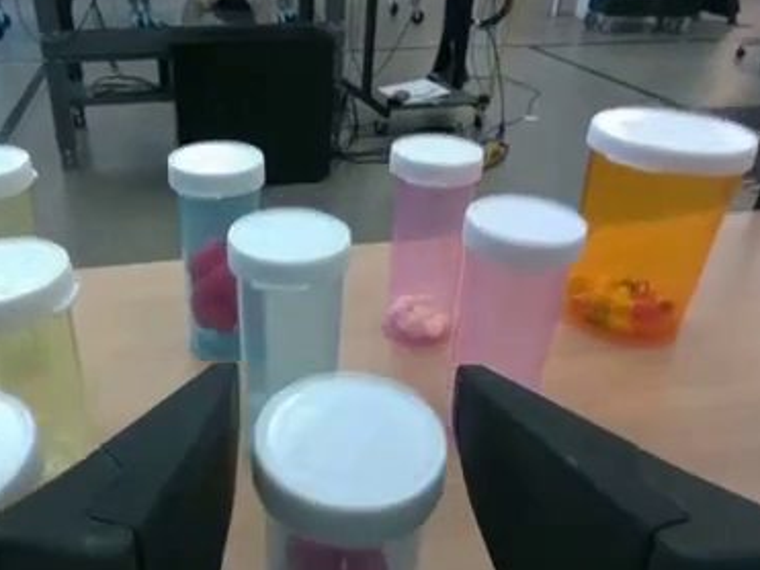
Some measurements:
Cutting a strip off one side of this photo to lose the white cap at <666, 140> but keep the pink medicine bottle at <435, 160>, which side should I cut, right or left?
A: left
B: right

B: right

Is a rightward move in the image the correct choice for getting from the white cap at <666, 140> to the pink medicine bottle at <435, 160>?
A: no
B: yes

A: no

